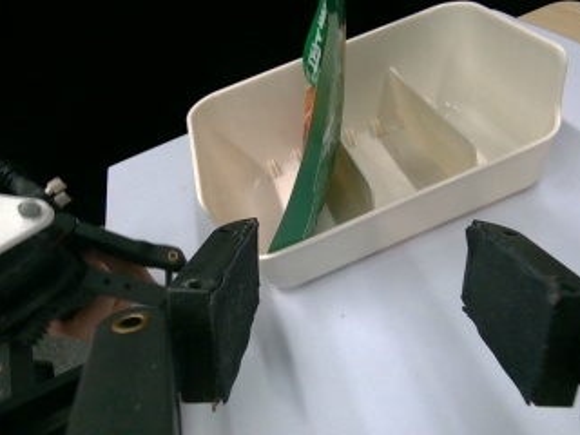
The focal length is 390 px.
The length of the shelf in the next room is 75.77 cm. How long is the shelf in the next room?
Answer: The shelf in the next room is 75.77 cm long.
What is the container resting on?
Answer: It is resting on a plain, pale tabletop.
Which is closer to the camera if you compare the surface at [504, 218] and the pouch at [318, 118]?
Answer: pouch at [318, 118]
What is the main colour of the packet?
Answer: The packet is mainly green.
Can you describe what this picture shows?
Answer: A gripper's two black jaws are in front of an open container with dividers, and a packet stands upright inside it.
